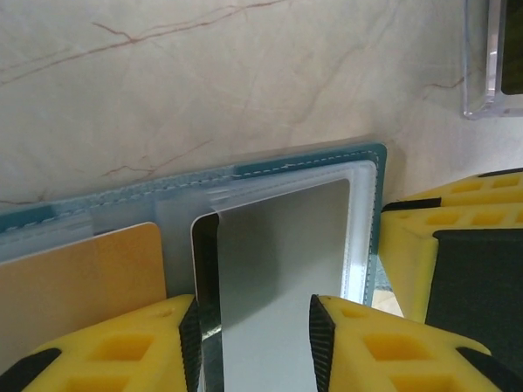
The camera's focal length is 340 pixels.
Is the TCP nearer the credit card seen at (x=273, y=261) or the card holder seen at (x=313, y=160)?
credit card

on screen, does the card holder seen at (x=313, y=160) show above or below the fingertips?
above

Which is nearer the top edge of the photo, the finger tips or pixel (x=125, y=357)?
the finger tips

